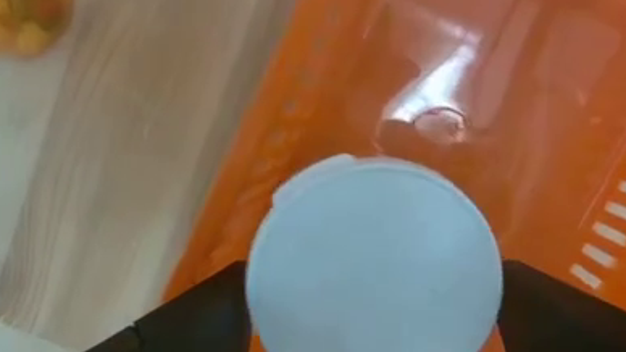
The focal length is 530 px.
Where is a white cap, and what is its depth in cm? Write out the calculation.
Position in the image: (376, 276)
Edge pixels: (247, 271), (501, 293)
Size in the image = √((501 - 247)² + (293 - 271)²) = 255 px
Real size ≈ 4.5 cm
Distance = focal length × real size / size in the image = 530 × 4.5 / 255 = 9.4 cm
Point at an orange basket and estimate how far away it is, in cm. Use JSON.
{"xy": [570, 47], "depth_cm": 15.1}
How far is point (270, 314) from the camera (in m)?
0.09
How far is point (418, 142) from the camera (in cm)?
15.5
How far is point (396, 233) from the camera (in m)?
0.09
